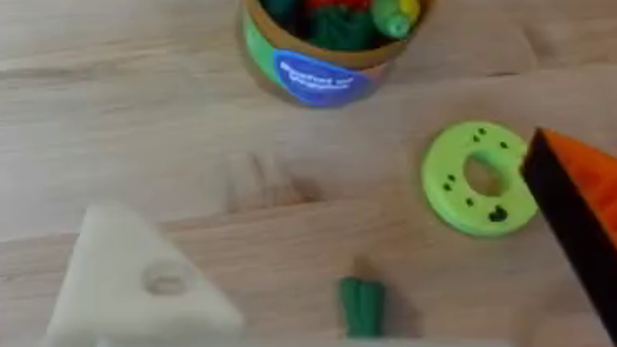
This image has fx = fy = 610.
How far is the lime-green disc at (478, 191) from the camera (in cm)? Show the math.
Actual span ≈ 8.7 cm
Opposite edges: (467, 122), (486, 235)
Apparent span = √((486 − 467)² + (235 − 122)²) = 115 px
Depth = focal length × actual span ÷ apparent span = 610 × 8.7 ÷ 115 = 46.1 cm
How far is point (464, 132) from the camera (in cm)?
46.7
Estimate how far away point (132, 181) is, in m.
0.448
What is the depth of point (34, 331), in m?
0.400
